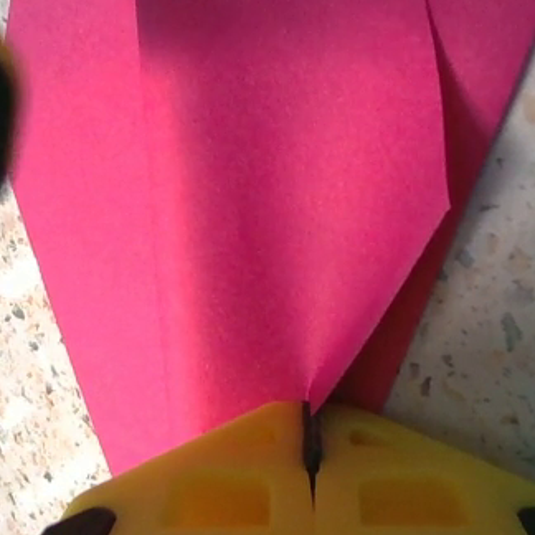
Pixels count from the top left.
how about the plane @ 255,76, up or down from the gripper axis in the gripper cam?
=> Up.
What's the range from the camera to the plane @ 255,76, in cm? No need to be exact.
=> 9 centimeters.
